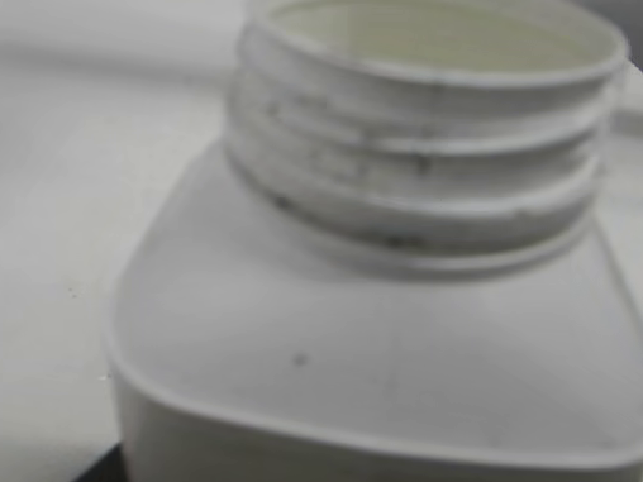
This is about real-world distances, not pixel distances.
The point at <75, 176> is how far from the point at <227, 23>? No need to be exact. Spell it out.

twenty centimetres

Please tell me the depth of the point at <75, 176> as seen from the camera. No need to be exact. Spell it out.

twenty-three centimetres

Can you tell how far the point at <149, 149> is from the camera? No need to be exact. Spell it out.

twenty-five centimetres

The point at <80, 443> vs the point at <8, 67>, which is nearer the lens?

the point at <80, 443>

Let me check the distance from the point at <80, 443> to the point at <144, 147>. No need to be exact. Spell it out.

fourteen centimetres

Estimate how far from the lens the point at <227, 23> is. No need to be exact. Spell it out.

thirty-eight centimetres

